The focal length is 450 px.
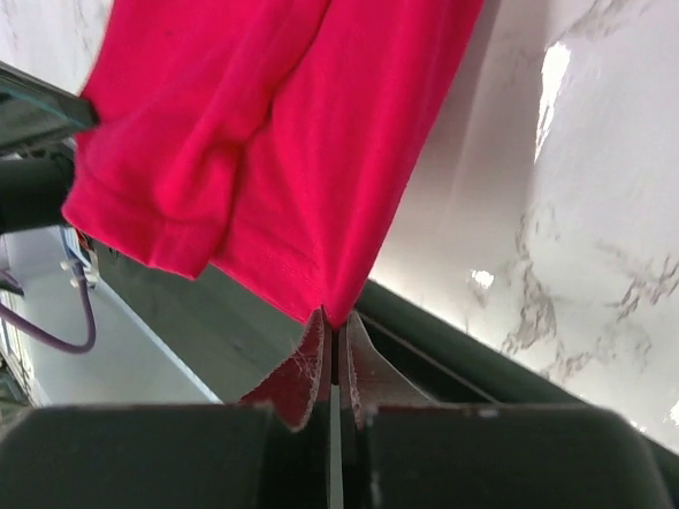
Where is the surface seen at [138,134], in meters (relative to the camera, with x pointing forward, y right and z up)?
(0.204, -0.091, 0.055)

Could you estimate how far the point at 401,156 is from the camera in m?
0.145

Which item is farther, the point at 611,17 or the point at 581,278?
the point at 581,278

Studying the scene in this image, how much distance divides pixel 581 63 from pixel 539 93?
0.045 feet

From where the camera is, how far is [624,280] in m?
0.135

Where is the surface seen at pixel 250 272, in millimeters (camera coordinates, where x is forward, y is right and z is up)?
(197, -39, -8)

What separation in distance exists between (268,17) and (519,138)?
0.103 metres

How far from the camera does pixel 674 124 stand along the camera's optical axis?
119 millimetres

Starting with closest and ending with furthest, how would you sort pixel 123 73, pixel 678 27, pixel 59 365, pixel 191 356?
pixel 678 27, pixel 123 73, pixel 191 356, pixel 59 365

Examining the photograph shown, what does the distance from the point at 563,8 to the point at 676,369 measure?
111 mm

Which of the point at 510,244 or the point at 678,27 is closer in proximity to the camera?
the point at 678,27

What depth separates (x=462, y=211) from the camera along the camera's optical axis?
16.7 cm

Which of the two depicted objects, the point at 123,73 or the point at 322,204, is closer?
the point at 322,204

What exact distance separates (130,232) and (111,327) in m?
0.278

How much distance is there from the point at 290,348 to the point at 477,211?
0.448 ft

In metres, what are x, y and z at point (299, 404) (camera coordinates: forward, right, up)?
(0.074, -0.007, -0.025)

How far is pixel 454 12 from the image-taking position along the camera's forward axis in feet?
0.460

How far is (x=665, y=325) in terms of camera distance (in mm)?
131

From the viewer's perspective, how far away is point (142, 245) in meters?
0.210

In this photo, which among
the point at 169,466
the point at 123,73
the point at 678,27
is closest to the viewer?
the point at 169,466

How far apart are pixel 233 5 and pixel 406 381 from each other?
0.576ft

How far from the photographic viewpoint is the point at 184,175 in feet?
0.650

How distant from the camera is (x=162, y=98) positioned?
0.662ft
